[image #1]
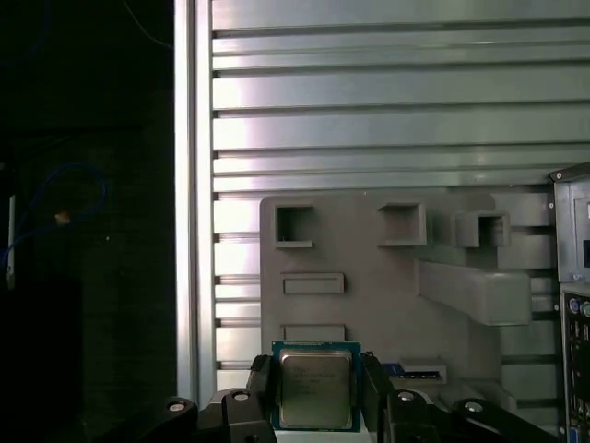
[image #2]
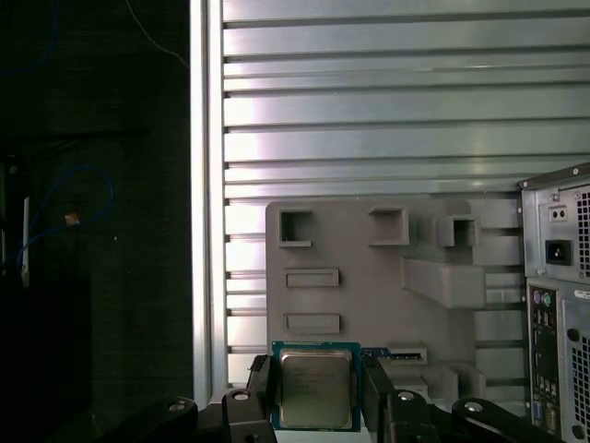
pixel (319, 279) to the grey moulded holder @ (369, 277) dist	5.3 cm
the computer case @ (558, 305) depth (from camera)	32.9 cm
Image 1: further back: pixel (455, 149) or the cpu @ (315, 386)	pixel (455, 149)
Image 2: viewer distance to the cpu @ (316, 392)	14.3 cm
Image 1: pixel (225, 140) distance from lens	35.2 cm
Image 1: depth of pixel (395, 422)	9.2 cm
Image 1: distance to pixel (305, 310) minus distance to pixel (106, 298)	-86.6 cm
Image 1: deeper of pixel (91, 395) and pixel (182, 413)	pixel (91, 395)
